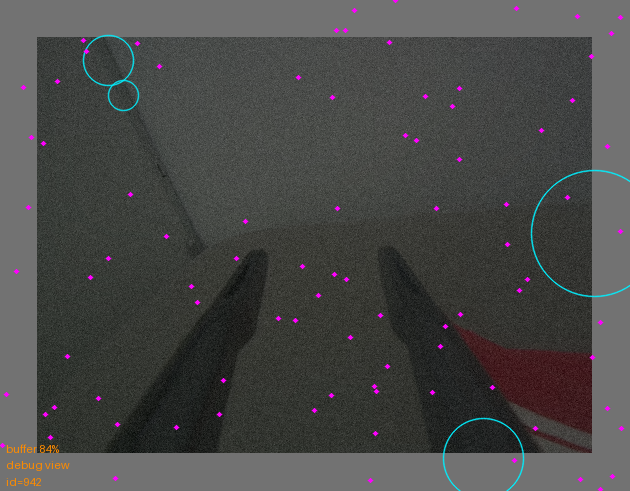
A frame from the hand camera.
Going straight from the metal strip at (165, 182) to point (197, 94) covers 26.5 cm.
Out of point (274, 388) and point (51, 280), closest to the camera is point (274, 388).
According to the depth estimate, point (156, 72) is 66.1 cm from the camera.
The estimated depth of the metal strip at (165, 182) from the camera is 80.3 cm.
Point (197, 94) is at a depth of 66.2 cm.
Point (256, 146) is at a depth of 68.8 cm.
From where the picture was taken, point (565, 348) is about 19.5 cm away.
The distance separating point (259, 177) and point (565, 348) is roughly 67.8 cm.
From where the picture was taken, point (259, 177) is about 73.1 cm away.
